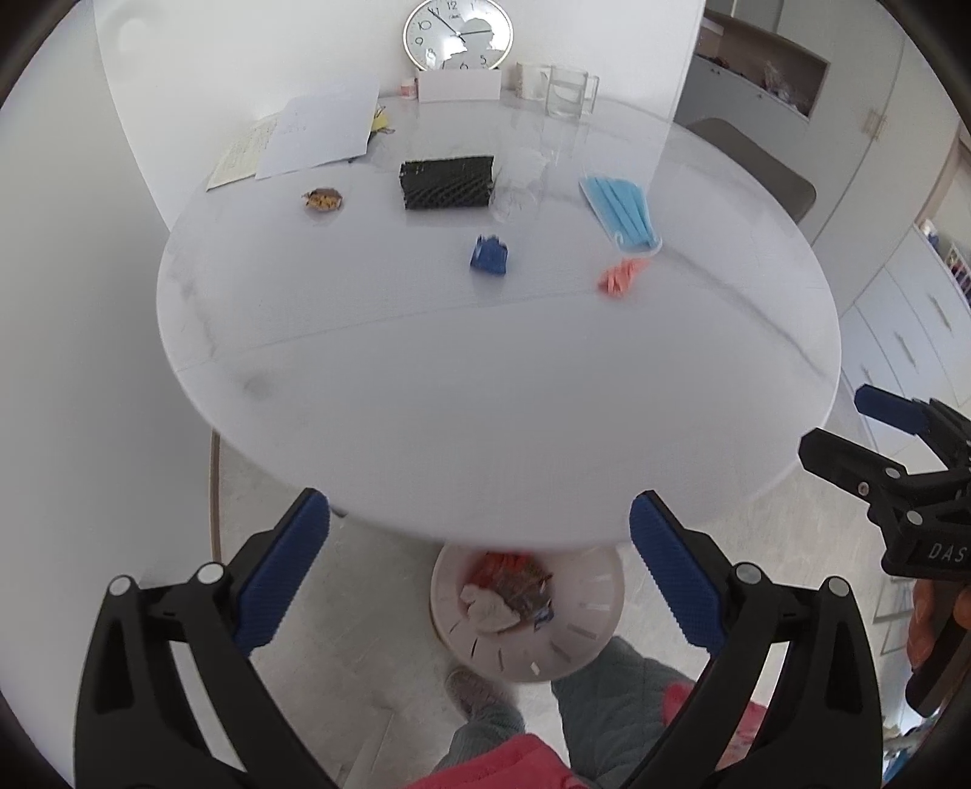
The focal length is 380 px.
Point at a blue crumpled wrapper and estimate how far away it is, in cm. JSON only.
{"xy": [488, 255], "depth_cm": 34.5}
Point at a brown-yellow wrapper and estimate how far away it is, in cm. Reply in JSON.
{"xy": [322, 201], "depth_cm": 40.6}
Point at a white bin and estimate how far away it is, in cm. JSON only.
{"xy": [582, 613], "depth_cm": 49.2}
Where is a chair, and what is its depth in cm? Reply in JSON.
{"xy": [753, 163], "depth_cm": 64.1}
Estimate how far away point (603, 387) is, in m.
0.310
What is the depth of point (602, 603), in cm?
45.6
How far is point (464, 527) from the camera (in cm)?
25.1
